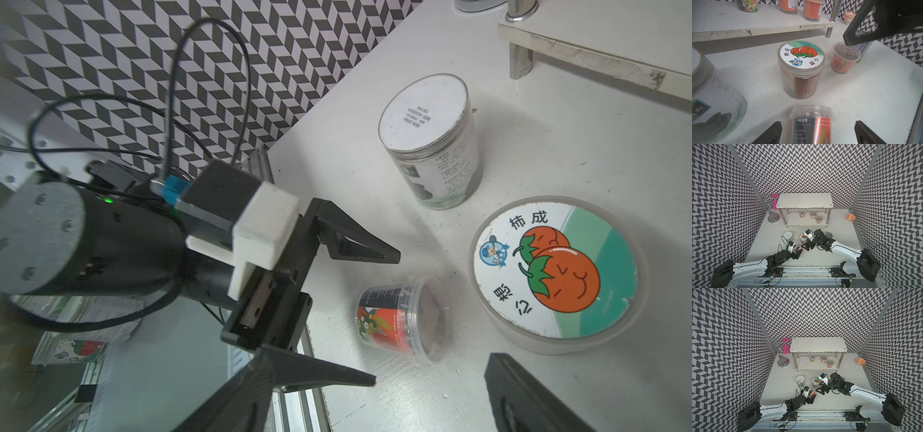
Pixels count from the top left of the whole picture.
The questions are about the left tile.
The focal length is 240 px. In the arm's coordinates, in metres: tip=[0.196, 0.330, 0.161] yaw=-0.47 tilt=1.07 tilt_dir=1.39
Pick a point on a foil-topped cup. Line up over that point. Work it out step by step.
Foil-topped cup: pixel (397, 321)
Going straight down, the gripper lands at: (445, 374)
Offset right in the picture ≈ -0.023 m
Offset up in the picture ≈ 0.032 m
Picture right, in the arm's axes = (cos(yaw), sin(yaw)) = (cos(-0.47), sin(-0.47)) = (0.892, -0.453)
Picture up, in the arm's axes = (-sin(yaw), cos(yaw)) = (0.453, 0.892)
Move = offset right * picture right + offset up * picture up = -0.023 * (0.892, -0.453) + 0.032 * (0.453, 0.892) = (-0.006, 0.039) m
Goal = tip + move = (0.196, 0.330) + (-0.006, 0.039) = (0.190, 0.369) m
Length of the move = sqrt((-0.006)^2 + 0.039^2) = 0.039 m
Already lined up (within 0.02 m)? 0.039 >= 0.02, so no
